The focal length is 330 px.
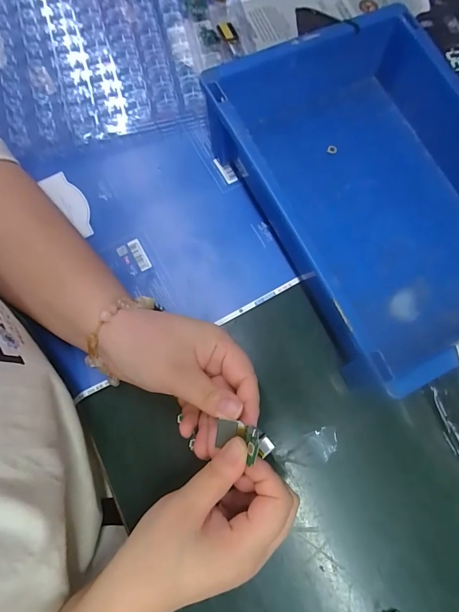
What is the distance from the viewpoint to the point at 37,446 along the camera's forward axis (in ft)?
0.68

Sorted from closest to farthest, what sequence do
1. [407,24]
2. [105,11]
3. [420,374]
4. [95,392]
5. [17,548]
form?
[17,548] < [420,374] < [95,392] < [407,24] < [105,11]

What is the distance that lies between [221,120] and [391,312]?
0.21 metres

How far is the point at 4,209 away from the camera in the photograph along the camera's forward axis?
0.28m

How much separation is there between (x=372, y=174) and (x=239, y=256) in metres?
0.16

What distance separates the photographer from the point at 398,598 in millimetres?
217

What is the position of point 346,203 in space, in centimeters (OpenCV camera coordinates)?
(11.7, -9.1, 33.2)

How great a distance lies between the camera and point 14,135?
15.19 inches

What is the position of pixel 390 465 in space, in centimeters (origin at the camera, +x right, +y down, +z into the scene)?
(14.1, 14.1, 25.6)

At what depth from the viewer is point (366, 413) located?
0.879 feet

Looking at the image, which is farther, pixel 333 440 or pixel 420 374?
pixel 333 440

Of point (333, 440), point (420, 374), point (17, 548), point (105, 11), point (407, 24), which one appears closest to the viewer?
point (17, 548)

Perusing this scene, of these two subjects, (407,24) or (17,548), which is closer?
(17,548)

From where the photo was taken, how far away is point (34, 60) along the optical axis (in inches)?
16.56

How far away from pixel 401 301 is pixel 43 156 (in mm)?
376

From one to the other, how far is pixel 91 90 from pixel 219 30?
0.14 metres

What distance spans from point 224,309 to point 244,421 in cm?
12.5

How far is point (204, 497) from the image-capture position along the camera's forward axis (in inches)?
7.52

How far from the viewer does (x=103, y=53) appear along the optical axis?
1.356 ft

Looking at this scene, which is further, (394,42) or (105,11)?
(105,11)

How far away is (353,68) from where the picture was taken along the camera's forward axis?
14.18 inches

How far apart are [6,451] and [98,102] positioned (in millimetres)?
351

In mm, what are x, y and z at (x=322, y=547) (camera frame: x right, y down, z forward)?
(78, 200, 237)
